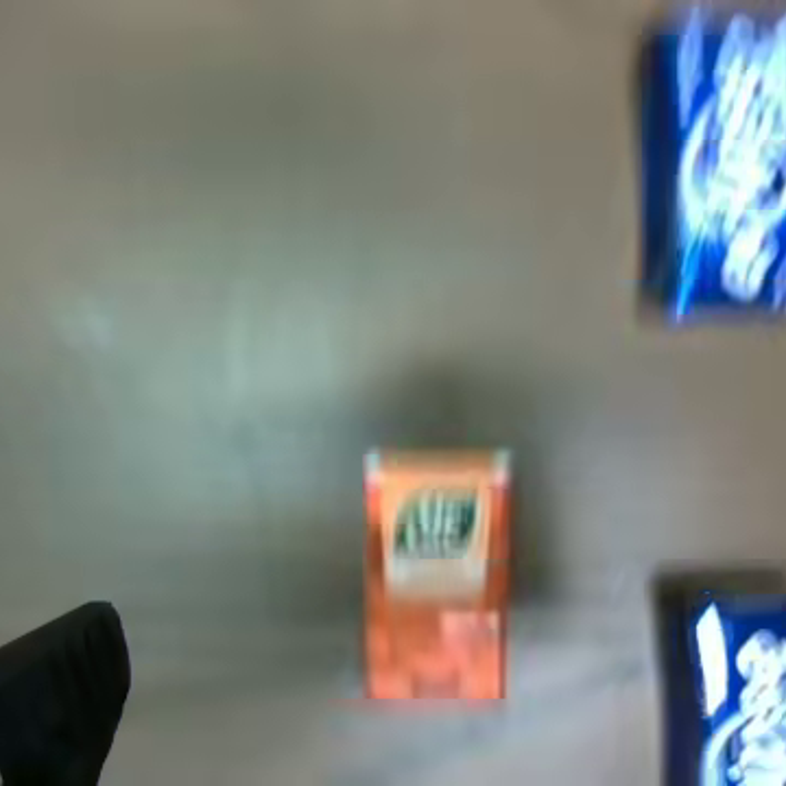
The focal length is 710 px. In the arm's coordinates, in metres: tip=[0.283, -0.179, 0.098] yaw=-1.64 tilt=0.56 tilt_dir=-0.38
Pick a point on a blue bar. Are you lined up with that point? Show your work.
Blue bar: at (745, 688)
Spot straight below the gripper: (406, 541)
Offset right in the image ≈ 0.097 m
Offset up in the image ≈ -0.040 m
Image right, in the arm's axes = (cos(yaw), sin(yaw)) = (cos(-1.64), sin(-1.64)) = (-0.069, -0.998)
Image up, in the arm's axes = (-sin(yaw), cos(yaw)) = (0.998, -0.069)
Move = offset right × image right + offset up × image up = 0.097 × (-0.069, -0.998) + (-0.040) × (0.998, -0.069) = (-0.047, -0.094) m
Goal = tip + move = (0.283, -0.179) + (-0.047, -0.094) = (0.236, -0.273) m
Distance to move = √((-0.047)² + (-0.094)²) = 0.105 m
Lined up (within 0.02 m)? 0.105 ≥ 0.02, so no
